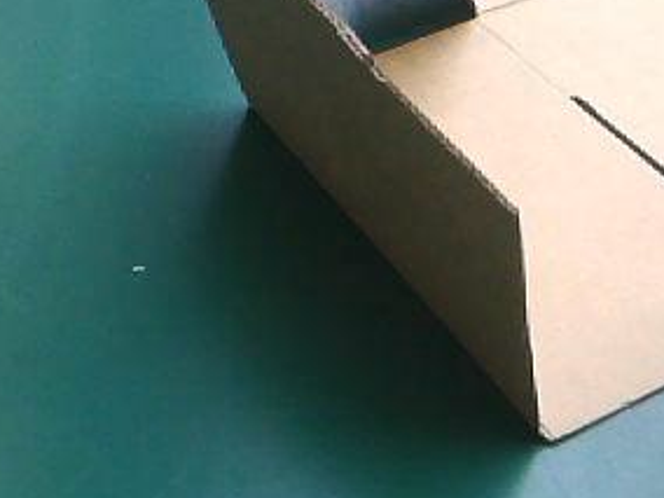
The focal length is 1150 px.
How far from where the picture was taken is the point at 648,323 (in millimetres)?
346

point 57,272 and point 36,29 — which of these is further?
point 36,29

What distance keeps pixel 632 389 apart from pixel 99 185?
0.186 metres

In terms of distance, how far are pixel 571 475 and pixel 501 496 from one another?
0.021 m

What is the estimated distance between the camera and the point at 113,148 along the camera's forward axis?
1.327 ft

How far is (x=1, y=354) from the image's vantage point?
0.338 metres

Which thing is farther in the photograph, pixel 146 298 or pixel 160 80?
pixel 160 80

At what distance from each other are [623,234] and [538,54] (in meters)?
0.100

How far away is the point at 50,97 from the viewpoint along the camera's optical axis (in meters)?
0.426

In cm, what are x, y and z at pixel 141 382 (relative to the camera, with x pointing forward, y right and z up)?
(33.1, -5.5, -3.8)

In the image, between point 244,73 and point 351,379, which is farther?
point 244,73

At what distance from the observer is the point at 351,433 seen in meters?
0.317

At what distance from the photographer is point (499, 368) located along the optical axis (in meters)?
0.321

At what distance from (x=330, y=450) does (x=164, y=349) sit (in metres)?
0.061

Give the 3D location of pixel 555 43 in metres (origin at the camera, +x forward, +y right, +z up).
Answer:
(0.449, 0.086, 0.079)

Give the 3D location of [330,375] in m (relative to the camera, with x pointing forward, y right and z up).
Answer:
(0.332, 0.000, -0.037)

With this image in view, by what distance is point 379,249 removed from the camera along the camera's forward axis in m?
0.368

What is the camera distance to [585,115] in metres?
0.418

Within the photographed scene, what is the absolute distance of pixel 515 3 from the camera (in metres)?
0.468

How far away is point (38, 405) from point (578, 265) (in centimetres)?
16.9

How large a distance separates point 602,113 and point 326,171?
109 mm
